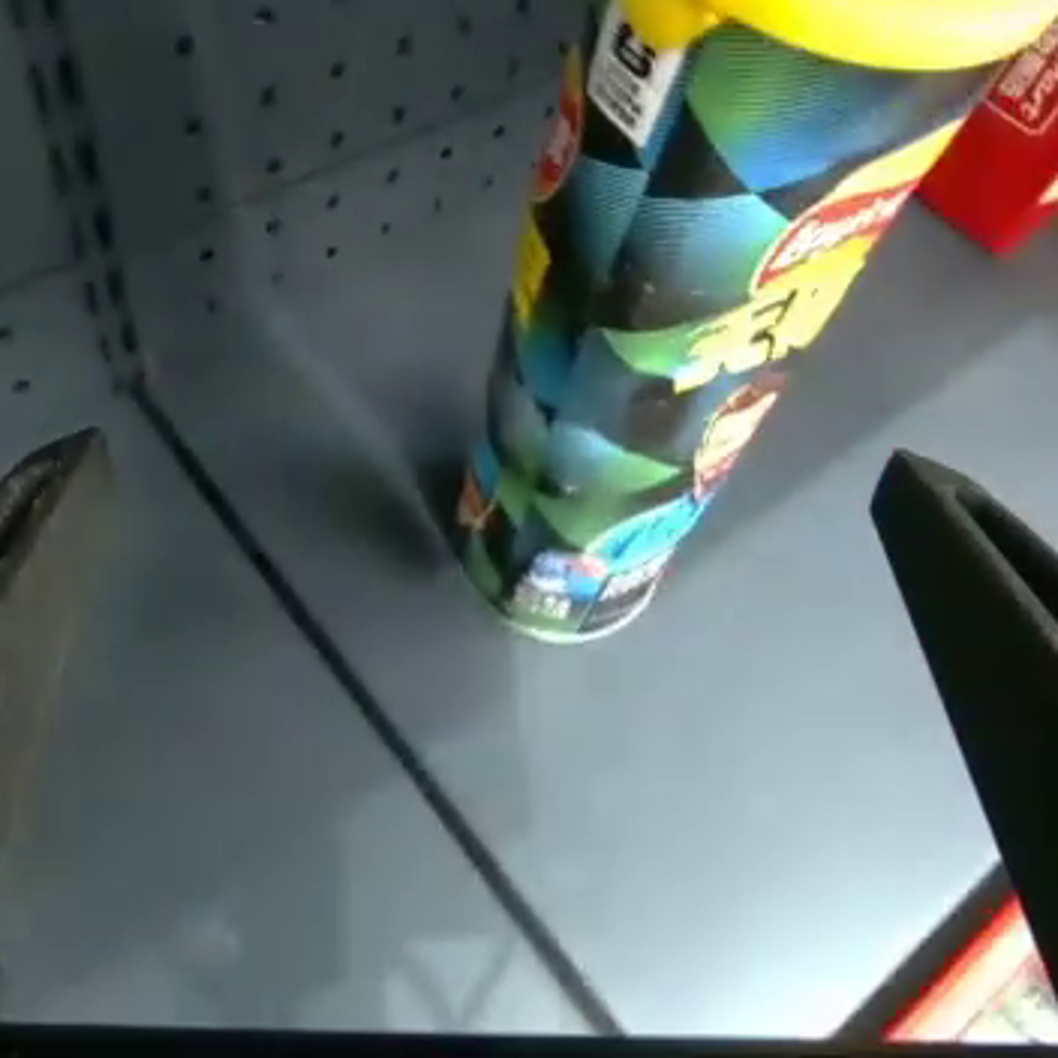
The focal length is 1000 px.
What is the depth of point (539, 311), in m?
0.196
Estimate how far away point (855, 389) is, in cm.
34.3
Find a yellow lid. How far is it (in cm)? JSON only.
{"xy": [900, 22], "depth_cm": 11.8}
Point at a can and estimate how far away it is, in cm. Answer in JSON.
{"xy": [746, 136], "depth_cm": 13.9}
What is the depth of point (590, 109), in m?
0.157
